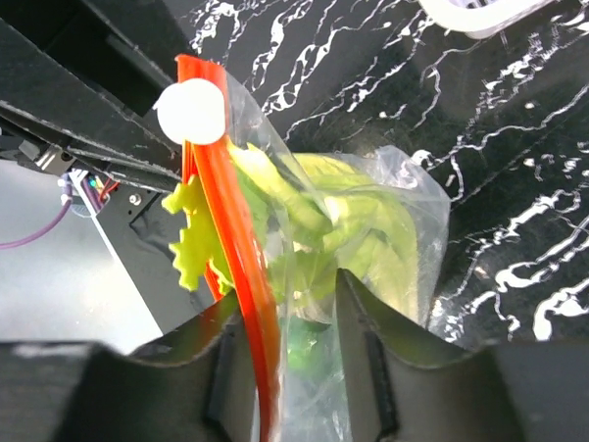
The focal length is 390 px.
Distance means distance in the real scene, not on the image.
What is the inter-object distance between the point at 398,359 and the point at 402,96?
1.141ft

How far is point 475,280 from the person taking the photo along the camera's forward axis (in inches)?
13.09

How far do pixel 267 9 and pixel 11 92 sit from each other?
39.5 cm

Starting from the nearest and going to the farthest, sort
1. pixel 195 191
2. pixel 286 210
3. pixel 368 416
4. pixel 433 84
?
1. pixel 368 416
2. pixel 195 191
3. pixel 286 210
4. pixel 433 84

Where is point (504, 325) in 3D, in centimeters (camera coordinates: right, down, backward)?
(18.0, 9.0, -32.1)

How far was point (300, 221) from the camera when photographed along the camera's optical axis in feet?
0.44

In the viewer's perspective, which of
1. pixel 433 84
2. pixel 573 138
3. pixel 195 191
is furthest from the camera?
pixel 433 84

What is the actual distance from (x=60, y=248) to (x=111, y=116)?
52.2 centimetres

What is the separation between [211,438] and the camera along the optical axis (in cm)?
7.1

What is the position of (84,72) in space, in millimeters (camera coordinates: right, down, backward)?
(-72, -51, -132)

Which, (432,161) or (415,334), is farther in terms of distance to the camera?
(432,161)

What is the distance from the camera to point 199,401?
0.06m

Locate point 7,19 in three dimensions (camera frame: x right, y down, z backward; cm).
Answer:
(-8.0, -5.6, -10.8)

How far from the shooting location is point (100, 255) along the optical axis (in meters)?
0.52

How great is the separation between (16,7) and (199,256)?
0.279ft

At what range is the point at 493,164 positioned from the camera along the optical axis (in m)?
0.33

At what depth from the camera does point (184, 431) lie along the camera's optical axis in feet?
0.20

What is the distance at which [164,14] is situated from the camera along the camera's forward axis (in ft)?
0.37

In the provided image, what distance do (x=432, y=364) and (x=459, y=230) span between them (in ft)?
1.01

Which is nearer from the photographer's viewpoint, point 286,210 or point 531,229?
point 286,210

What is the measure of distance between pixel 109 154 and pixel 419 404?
0.416ft

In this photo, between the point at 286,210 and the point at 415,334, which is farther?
the point at 286,210

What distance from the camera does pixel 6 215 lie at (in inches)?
23.70
